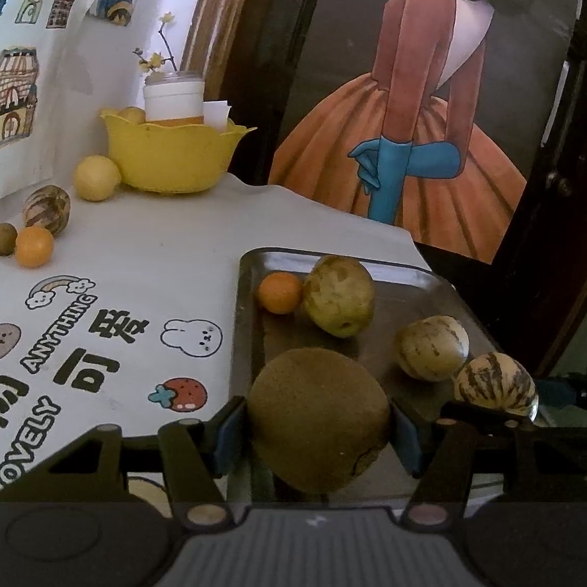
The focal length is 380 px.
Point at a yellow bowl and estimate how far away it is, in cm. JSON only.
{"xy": [188, 157], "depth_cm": 40.7}
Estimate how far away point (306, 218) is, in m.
0.508
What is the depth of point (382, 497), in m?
0.166
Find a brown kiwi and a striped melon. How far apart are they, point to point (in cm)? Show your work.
Brown kiwi: at (318, 410), depth ≈ 13.2 cm
Striped melon: at (492, 380), depth ≈ 18.5 cm
Gap in the image plane ≈ 9.4 cm
Depth gap = 18.5 − 13.2 = 5.3 cm
Straight-line distance = √(gap in the image plane² + depth gap²) = √(9.4² + 5.3²) = 10.8 cm
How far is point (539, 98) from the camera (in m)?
0.678
